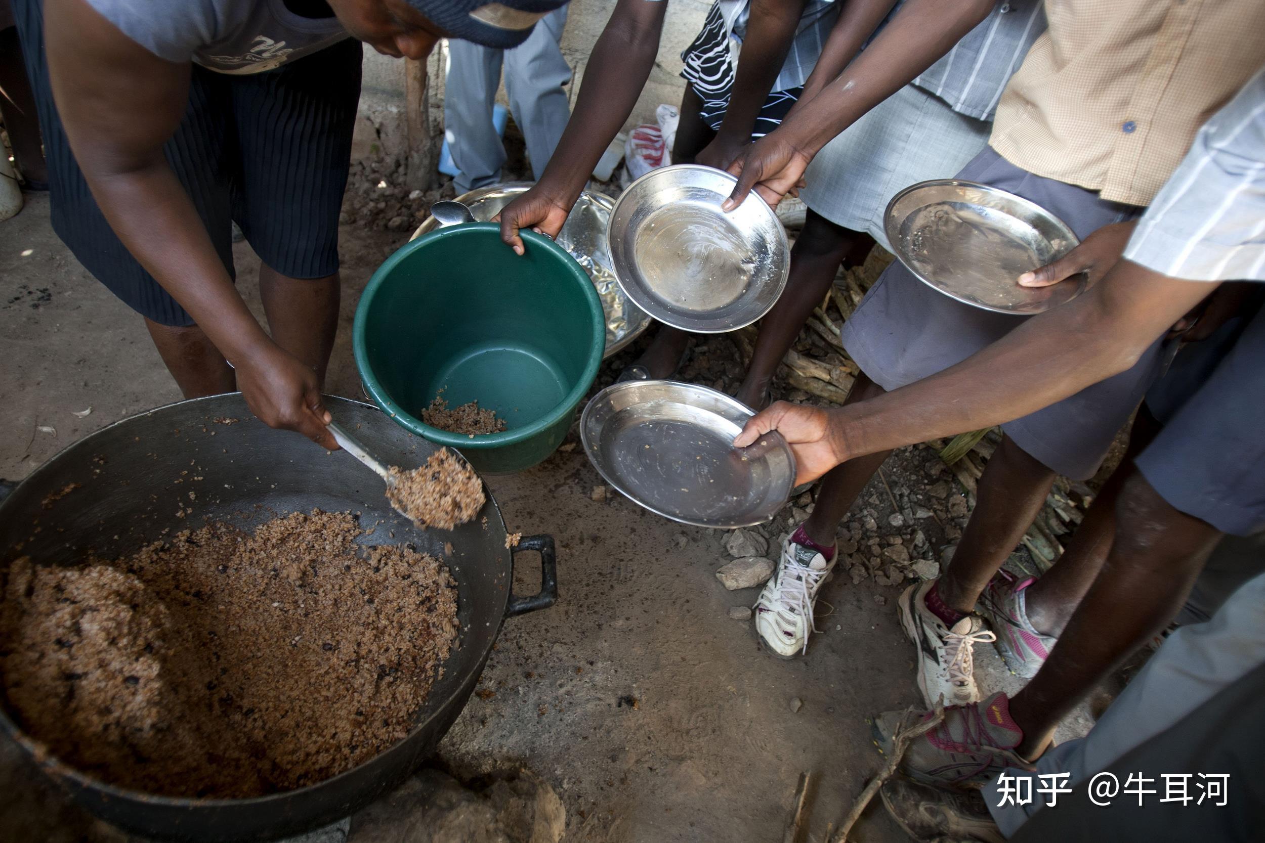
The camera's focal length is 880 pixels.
### Distance of the pink and white sneaker at (1013, 626) from the lens?
It's 1.34 meters away.

### Find the depth of the worn sneaker with laces at (957, 743).
About 1.16 meters.

### camera to the white sneaker at (942, 650) distance pls
I'd estimate 1.30 meters.

### Depth to the metal serving spoon at (365, 456), please.
About 0.99 meters.

### What's the camera's distance to the spot at (400, 629)?
About 1.04 meters from the camera.

### What's the z-distance of the spot at (950, 410) from the camera?
Around 0.94 meters.

